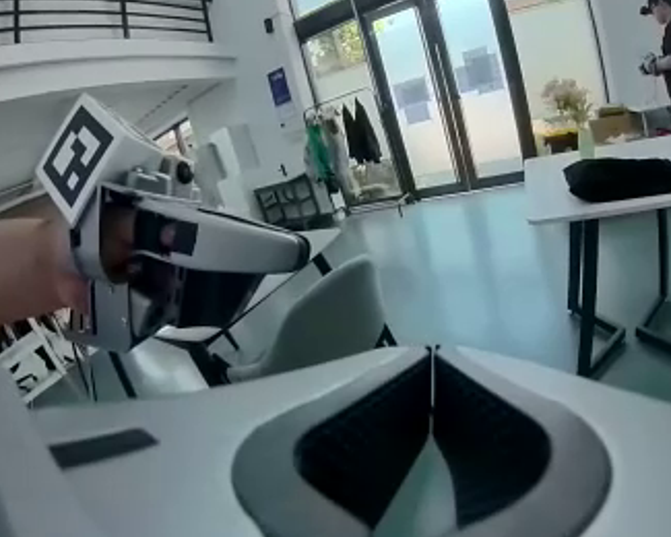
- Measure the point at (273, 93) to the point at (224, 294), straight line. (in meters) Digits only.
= 4.4
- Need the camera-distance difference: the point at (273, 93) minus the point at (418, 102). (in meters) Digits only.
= 0.6
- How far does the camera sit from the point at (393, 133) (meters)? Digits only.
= 3.5
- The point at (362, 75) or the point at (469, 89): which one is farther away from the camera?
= point at (362, 75)
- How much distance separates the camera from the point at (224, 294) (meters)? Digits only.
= 0.2
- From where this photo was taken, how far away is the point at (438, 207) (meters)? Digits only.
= 3.4
